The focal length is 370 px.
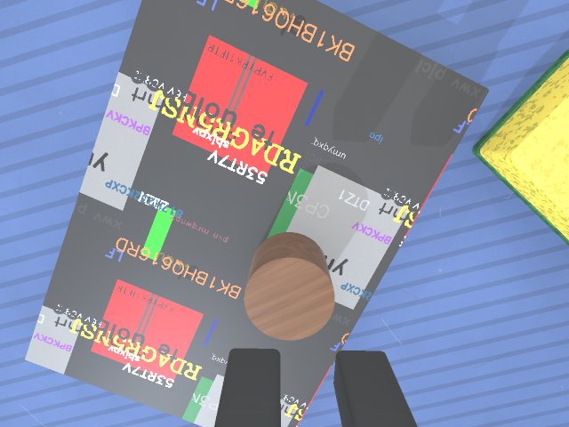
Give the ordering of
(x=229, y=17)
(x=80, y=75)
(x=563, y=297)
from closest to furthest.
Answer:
1. (x=229, y=17)
2. (x=80, y=75)
3. (x=563, y=297)

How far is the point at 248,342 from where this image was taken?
0.563ft

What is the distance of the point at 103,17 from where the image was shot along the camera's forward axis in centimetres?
15.4

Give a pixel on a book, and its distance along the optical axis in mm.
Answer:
(232, 176), 152 mm

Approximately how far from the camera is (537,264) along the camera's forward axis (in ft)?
0.59

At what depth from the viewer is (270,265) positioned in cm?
13.0

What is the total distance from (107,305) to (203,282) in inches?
1.80

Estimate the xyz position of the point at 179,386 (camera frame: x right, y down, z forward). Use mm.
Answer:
(-51, 83, 178)

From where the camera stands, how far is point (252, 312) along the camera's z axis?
135mm

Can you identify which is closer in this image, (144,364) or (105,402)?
(144,364)

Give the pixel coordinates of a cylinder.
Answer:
[289, 287]

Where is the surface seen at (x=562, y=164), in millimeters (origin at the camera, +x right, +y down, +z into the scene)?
(102, -18, 135)

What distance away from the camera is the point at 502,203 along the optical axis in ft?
0.56

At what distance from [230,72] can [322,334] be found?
119 millimetres

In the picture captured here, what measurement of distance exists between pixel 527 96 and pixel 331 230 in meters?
0.10

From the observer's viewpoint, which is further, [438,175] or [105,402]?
[105,402]

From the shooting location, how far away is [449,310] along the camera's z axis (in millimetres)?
186

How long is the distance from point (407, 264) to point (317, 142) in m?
0.08

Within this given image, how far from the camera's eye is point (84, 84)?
0.16 metres
